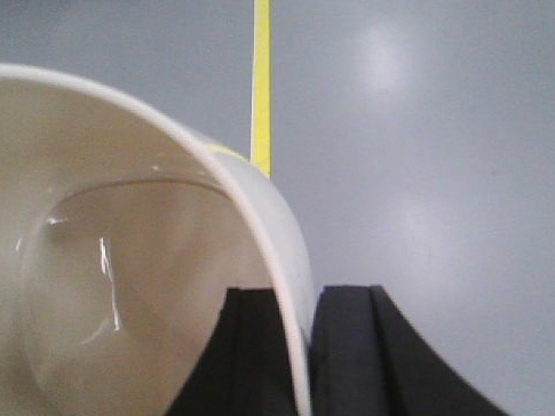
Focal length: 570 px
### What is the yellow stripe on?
The grey surface

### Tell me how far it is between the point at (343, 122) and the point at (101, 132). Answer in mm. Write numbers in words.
One thousand four hundred sixty-nine millimetres

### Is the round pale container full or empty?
The container looks empty.

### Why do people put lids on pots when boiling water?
A lid traps heat, so the water boils faster.

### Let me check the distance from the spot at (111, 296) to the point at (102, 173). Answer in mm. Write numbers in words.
Fifty millimetres

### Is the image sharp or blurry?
Blurry

